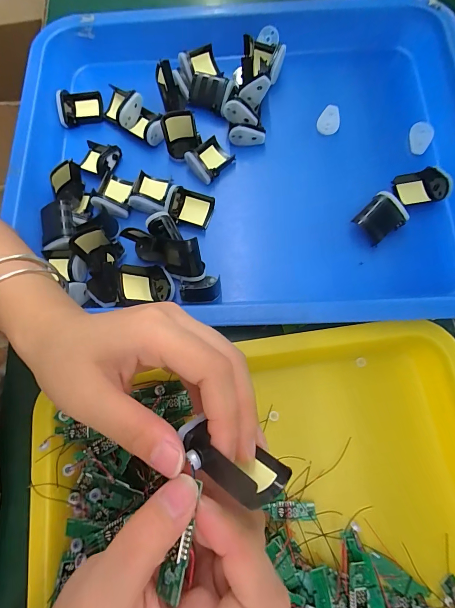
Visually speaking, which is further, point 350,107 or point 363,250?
point 350,107

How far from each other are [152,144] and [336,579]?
1.313ft

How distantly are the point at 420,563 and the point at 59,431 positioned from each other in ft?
0.92

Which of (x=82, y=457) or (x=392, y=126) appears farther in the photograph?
(x=392, y=126)

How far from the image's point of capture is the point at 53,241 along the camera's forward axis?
287mm

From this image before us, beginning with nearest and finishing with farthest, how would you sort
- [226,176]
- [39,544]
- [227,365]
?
[227,365] → [39,544] → [226,176]

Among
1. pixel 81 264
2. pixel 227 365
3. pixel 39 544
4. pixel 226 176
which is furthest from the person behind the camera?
pixel 226 176

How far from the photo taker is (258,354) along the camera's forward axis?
249mm

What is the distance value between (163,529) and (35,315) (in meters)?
0.13

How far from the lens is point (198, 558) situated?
0.472 feet

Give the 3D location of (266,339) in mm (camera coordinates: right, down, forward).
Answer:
(31, 28, 253)

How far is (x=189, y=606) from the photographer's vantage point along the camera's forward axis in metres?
0.12

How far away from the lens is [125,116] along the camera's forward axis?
32.3 cm

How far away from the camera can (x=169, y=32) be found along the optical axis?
0.34 m

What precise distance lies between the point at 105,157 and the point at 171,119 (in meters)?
0.07

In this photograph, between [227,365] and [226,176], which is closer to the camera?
[227,365]

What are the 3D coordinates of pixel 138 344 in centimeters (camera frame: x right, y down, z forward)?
(-3.9, 1.7, 13.8)

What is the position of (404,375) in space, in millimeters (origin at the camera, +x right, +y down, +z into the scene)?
(142, 57, 257)

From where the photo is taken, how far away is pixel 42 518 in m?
0.23

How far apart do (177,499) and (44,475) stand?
162 mm

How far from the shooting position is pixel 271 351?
9.83 inches

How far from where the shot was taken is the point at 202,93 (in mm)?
336

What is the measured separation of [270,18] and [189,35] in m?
0.09
